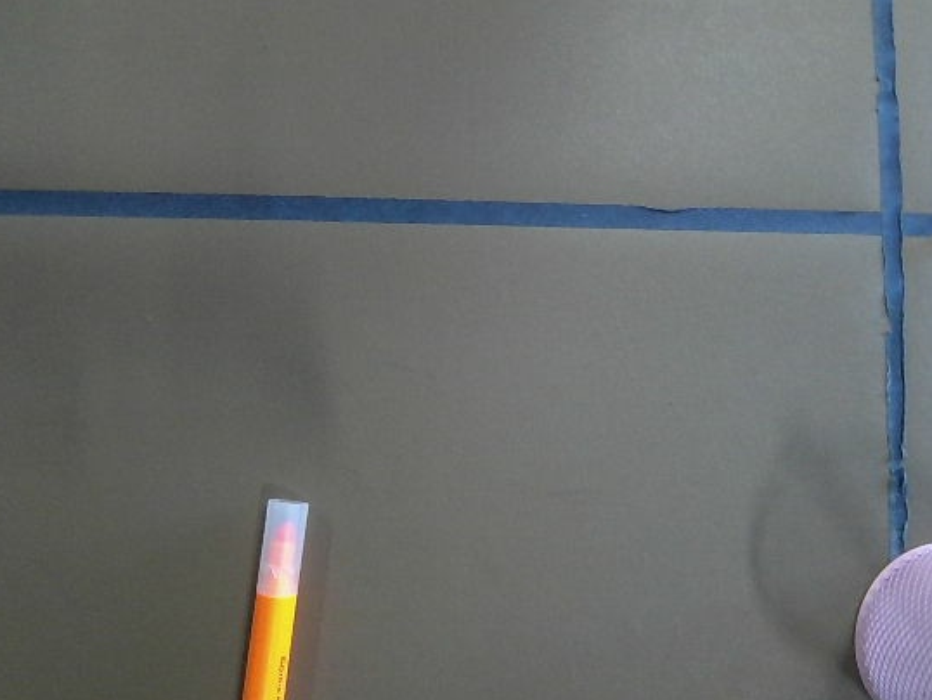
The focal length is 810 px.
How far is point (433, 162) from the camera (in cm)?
33.1
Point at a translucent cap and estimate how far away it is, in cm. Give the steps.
Pixel: (288, 517)
Edge pixels: (276, 597), (288, 501)
Apparent span = sqrt((288 - 276)^2 + (597 - 501)^2) = 97 px
Actual span ≈ 3.7 cm
Distance = focal length * actual span / apparent span = 810 * 3.7 / 97 = 30.9 cm
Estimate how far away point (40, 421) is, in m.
0.311
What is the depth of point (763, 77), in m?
0.347
